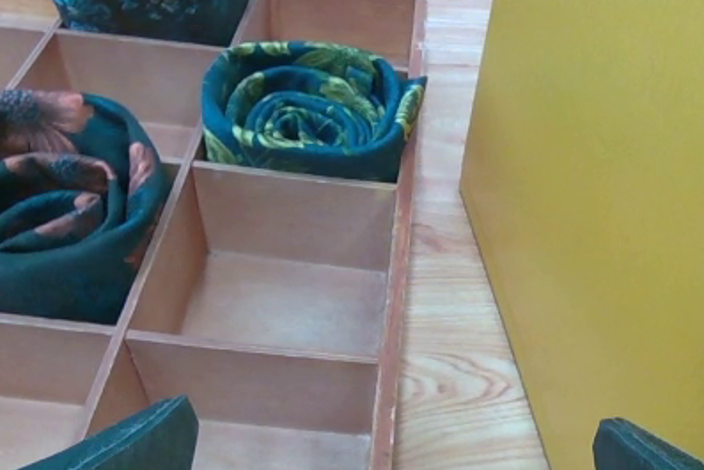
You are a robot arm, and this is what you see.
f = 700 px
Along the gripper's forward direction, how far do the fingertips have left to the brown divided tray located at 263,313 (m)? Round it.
0.11 meters
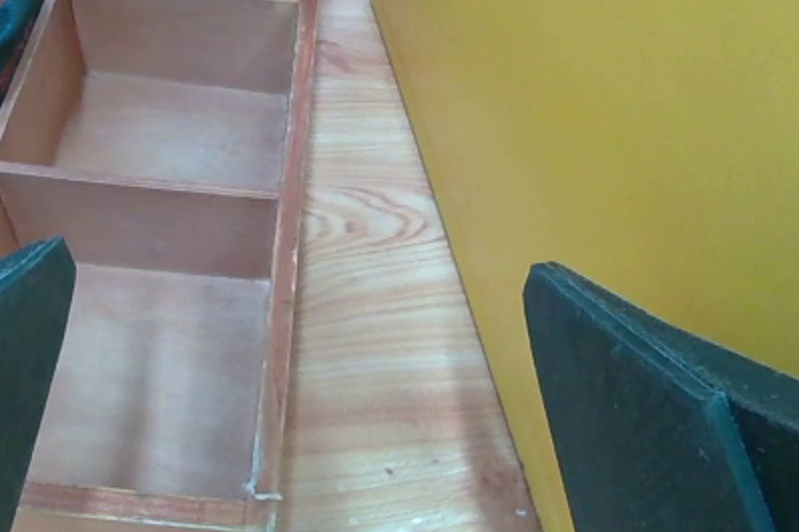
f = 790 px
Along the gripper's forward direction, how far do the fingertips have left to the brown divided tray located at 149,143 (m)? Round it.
0.11 meters
